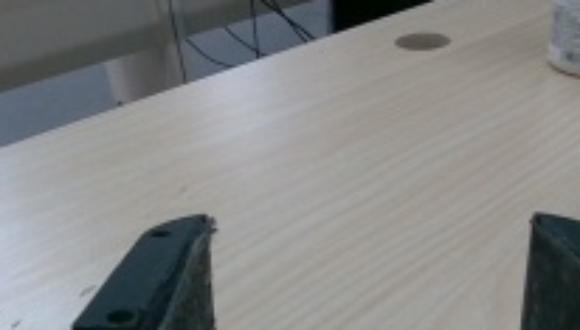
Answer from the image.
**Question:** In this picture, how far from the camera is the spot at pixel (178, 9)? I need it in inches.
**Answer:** 65.5 in

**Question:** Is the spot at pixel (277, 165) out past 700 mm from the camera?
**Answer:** no

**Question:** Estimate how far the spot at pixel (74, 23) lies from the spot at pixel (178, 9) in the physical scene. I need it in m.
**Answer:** 0.277 m

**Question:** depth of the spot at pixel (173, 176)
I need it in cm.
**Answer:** 37.0 cm

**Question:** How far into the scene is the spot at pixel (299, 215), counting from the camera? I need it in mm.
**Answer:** 320 mm

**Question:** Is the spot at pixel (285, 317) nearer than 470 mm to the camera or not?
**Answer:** yes

